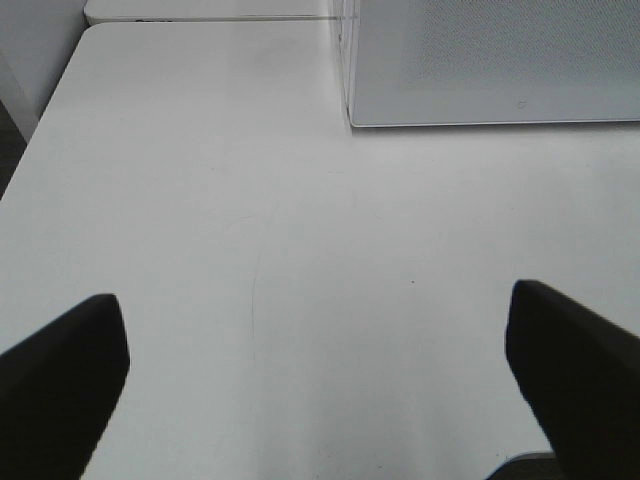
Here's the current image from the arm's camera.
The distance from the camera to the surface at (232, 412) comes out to 14 inches.
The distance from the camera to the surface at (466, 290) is 16 inches.
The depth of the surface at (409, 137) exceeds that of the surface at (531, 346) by 17 inches.
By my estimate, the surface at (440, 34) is 18 inches from the camera.
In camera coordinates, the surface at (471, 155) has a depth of 20 inches.
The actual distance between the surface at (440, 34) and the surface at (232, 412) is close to 14 inches.
